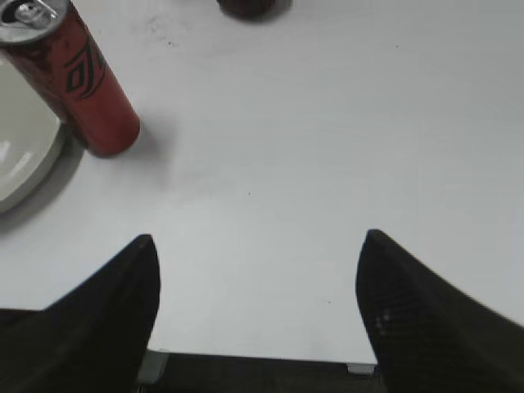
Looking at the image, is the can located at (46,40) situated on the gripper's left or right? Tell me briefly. Easy: left.
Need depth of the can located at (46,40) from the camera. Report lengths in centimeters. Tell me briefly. Looks like 25.5 centimetres.
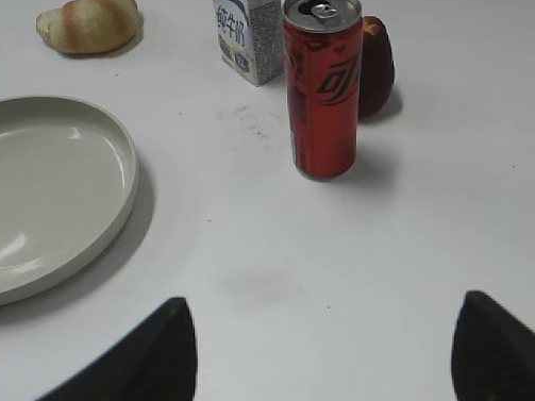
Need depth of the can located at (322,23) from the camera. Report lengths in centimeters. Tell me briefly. Looks like 33.7 centimetres.
